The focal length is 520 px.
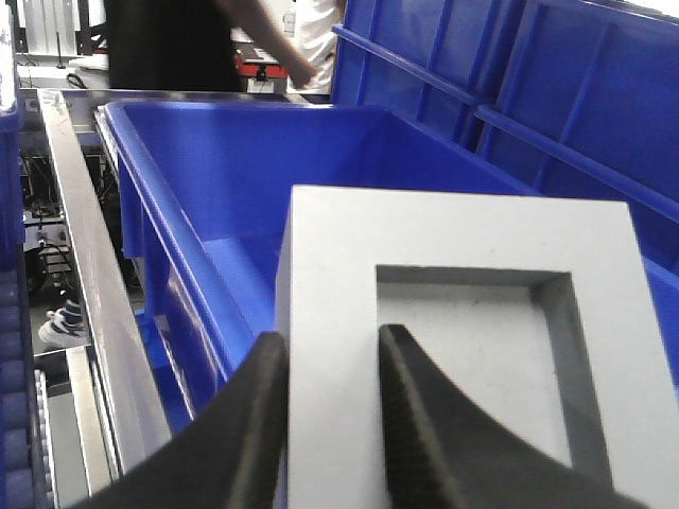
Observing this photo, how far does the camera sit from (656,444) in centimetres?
11.7

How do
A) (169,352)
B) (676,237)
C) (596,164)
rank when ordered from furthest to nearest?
(596,164), (676,237), (169,352)

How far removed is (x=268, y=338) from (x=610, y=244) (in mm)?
90

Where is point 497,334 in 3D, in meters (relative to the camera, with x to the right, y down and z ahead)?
(0.043, 0.026, 0.133)

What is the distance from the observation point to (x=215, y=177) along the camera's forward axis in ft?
1.935

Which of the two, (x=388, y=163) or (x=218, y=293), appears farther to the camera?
(x=388, y=163)

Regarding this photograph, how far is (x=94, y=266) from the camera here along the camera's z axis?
17.90 inches

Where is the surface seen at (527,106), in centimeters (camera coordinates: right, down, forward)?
(26.3, -16.5, 69.2)

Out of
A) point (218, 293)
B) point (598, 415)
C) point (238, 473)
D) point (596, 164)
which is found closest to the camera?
point (238, 473)

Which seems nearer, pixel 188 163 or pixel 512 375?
pixel 512 375

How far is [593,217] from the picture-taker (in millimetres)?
137

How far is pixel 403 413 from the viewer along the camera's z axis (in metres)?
0.092

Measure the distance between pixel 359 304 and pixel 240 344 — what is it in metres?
0.156

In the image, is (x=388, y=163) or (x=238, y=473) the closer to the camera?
(x=238, y=473)

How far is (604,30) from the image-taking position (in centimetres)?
57.9

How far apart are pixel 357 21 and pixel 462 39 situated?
285 millimetres

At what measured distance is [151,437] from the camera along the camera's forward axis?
0.316 metres

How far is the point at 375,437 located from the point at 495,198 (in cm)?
6.6

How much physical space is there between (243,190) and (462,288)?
50.2 centimetres

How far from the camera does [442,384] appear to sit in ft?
0.296

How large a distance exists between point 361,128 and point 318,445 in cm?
57.7

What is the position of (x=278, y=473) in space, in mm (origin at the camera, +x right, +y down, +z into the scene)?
(-10, 50, 108)

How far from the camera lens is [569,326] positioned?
130mm
